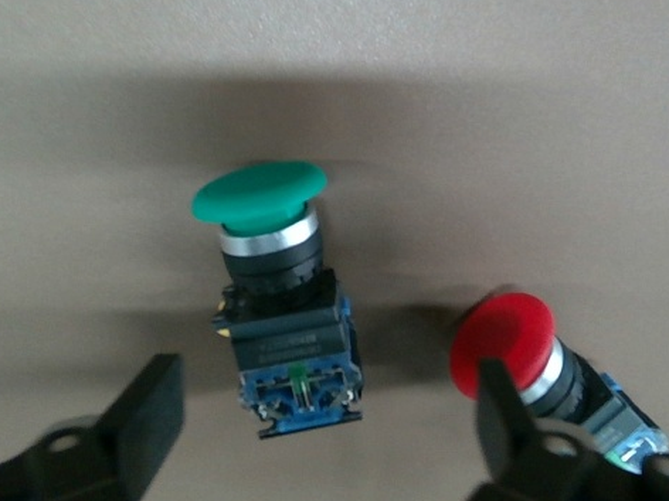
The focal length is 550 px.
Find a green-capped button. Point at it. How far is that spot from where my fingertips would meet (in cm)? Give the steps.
Where the fingertips would meet: at (334, 375), depth ≈ 16.4 cm
Green-capped button: at (255, 201), depth ≈ 15.4 cm
Forward = object depth - fingertip depth = 15.4 - 16.4 = -1.0 cm
Right of the fingertips ≈ -2.1 cm
Down from the fingertips ≈ -5.3 cm
Distance = √(forward² + right² + down²) = √((-1.0)² + (-2.1)² + (-5.3)²) = 5.8 cm
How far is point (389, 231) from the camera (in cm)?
18.4
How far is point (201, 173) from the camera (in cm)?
17.4
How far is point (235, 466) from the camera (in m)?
0.198
